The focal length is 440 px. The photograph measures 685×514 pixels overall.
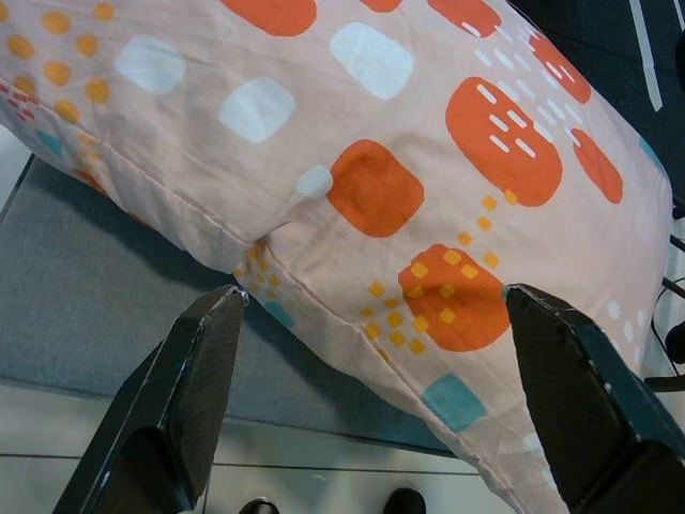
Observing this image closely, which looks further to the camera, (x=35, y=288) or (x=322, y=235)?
(x=35, y=288)

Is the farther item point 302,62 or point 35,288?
point 35,288

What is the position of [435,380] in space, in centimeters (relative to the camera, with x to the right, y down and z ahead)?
(5.5, 8.1, 28.7)

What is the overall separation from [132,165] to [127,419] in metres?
0.250

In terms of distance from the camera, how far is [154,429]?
64mm

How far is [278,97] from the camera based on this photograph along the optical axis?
0.910ft

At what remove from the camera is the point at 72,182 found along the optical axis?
350 mm

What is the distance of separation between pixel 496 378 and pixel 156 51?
302 mm

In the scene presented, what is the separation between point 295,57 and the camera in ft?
0.931

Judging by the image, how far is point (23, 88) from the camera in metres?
0.272

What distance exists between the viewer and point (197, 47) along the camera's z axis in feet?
0.906

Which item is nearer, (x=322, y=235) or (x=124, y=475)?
(x=124, y=475)

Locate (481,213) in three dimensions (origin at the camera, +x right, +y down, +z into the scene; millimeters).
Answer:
(84, -29, 285)

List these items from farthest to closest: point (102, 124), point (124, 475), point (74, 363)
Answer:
point (74, 363), point (102, 124), point (124, 475)

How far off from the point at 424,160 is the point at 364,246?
0.226 feet

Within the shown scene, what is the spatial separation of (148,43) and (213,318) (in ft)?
0.851

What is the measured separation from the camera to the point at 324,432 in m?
0.381

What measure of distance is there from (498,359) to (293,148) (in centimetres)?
18.7

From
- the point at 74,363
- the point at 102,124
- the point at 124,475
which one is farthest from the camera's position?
the point at 74,363

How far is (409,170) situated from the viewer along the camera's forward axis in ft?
0.921

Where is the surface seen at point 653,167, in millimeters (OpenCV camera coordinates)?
(276, -84, 400)

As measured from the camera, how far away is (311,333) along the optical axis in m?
0.307

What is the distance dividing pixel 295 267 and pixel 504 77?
207mm
